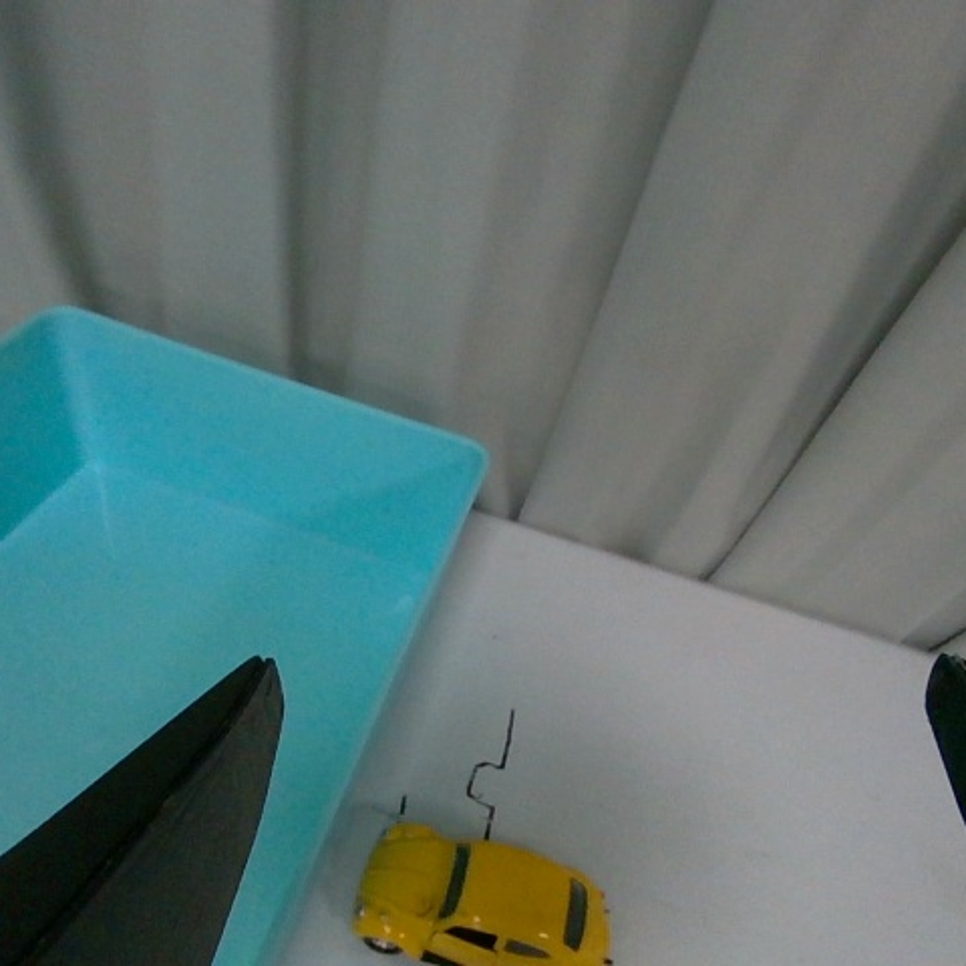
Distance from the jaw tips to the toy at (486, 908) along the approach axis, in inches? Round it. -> 4 in
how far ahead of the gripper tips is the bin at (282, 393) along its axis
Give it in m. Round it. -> 0.30 m
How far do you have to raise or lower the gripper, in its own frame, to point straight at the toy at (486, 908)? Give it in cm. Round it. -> Down: 22 cm
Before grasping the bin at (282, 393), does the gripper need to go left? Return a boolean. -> True
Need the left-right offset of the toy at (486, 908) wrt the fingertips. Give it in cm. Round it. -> Left: 2 cm
